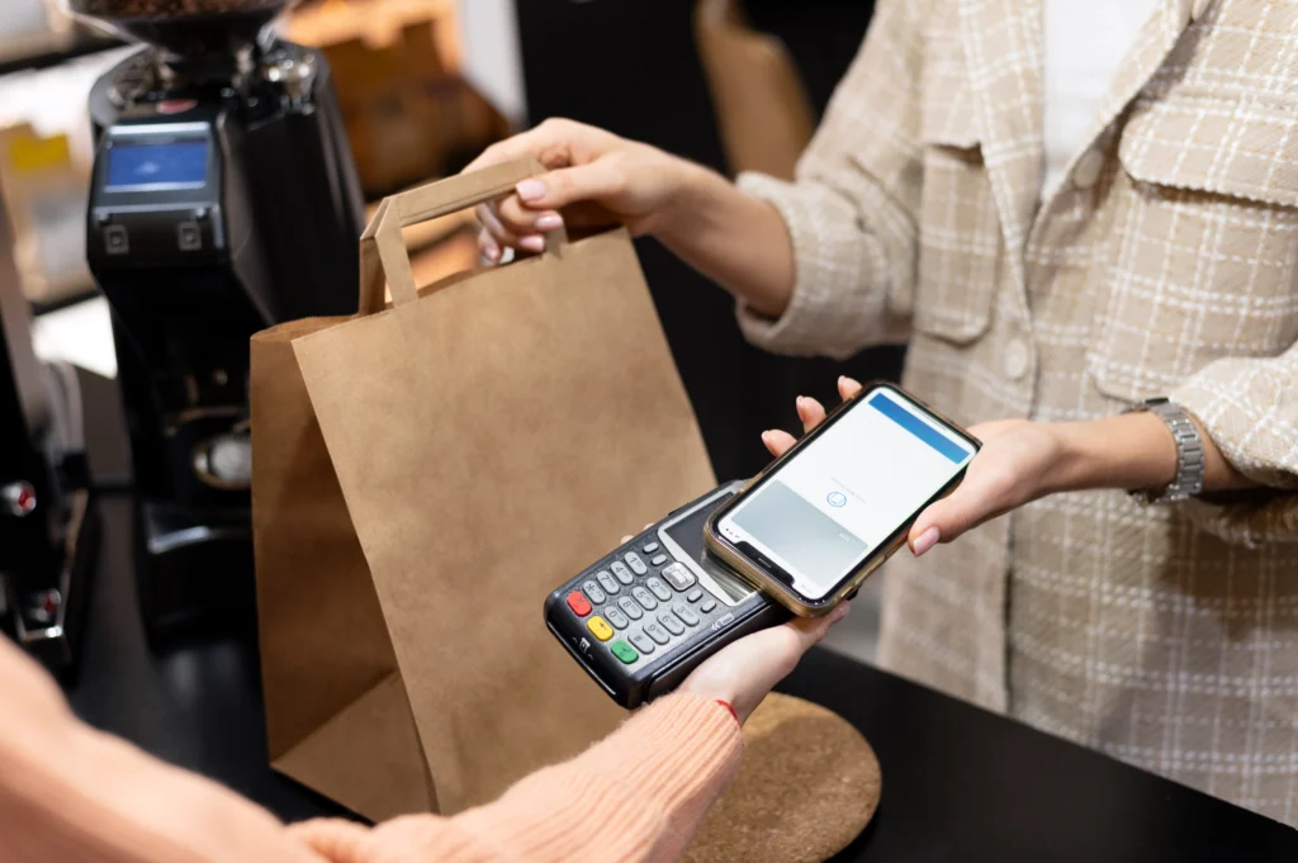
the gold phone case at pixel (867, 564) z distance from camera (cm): 96.5
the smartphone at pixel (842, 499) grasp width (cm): 7.5
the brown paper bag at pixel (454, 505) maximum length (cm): 35.5
